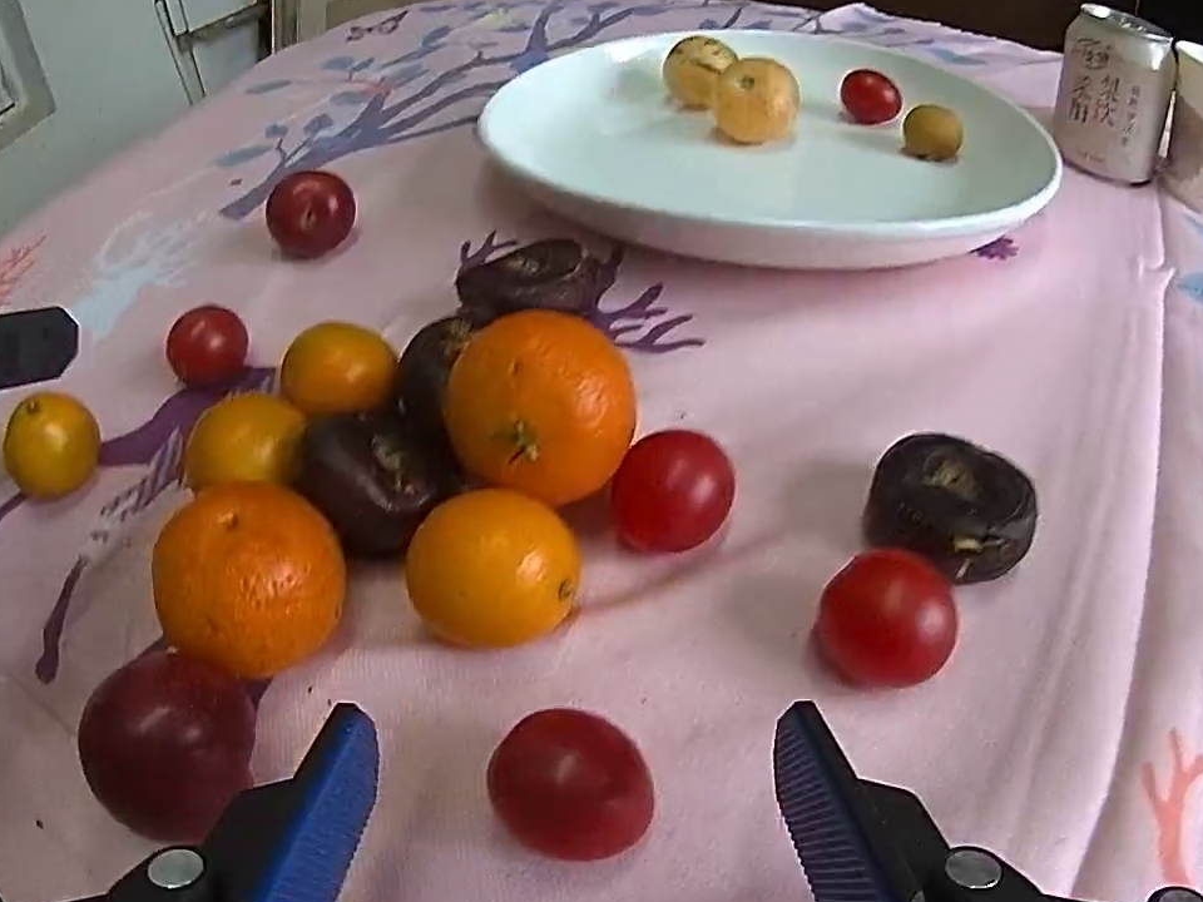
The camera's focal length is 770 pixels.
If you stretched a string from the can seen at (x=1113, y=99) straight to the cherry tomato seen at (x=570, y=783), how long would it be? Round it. 40 centimeters
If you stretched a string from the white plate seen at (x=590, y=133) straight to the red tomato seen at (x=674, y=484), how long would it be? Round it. 25 centimeters
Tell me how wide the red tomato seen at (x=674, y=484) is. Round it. 3 centimeters
